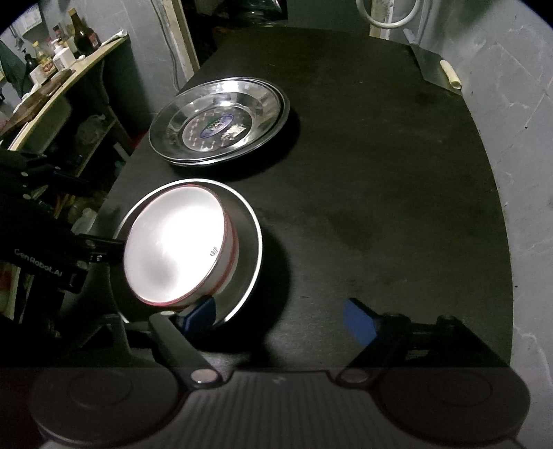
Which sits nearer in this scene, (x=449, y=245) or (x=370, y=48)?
(x=449, y=245)

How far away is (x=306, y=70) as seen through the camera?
1.150 ft

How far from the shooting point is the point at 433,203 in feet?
0.774

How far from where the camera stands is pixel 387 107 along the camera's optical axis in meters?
0.303

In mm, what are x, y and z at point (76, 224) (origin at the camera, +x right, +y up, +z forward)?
(-880, 63, 844)

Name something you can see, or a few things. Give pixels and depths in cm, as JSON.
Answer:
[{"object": "cream handle", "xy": [450, 75], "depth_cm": 32.8}, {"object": "wider steel bowl", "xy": [247, 255], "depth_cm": 16.5}]

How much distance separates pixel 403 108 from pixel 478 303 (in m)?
0.272

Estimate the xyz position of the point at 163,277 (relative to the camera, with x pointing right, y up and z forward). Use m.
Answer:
(-0.073, -0.023, 0.146)

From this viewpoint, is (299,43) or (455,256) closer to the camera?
(455,256)

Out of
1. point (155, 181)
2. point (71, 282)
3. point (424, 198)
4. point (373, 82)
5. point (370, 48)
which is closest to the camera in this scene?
point (71, 282)

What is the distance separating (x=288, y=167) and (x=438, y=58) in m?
0.466

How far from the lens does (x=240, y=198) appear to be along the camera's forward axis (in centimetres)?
17.9

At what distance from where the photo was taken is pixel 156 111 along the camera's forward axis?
3.416 feet

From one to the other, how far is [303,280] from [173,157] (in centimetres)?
18.2

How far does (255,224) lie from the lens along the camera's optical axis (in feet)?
0.552

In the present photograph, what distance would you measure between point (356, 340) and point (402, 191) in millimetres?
156

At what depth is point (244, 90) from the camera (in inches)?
11.56

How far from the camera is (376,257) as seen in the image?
21.6 cm
